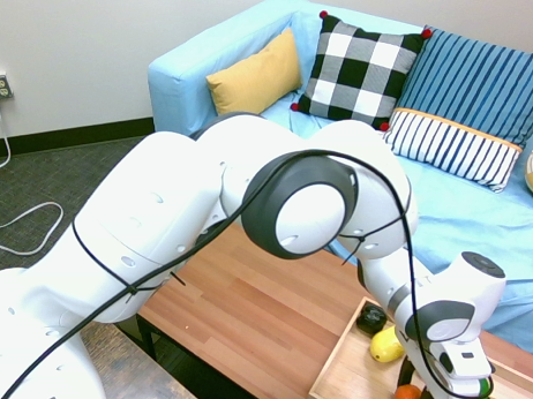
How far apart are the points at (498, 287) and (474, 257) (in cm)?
5.4
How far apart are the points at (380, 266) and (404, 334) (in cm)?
22.6
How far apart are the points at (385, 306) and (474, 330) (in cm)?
14.6
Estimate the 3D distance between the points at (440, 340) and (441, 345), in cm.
7.1
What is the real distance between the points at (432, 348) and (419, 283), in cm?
14.8
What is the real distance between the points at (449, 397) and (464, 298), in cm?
18.6
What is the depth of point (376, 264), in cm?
74.6
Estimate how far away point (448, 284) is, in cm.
67.9
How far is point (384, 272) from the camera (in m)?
0.74
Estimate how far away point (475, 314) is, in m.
0.68
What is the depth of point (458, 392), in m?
0.72
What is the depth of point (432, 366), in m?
0.80
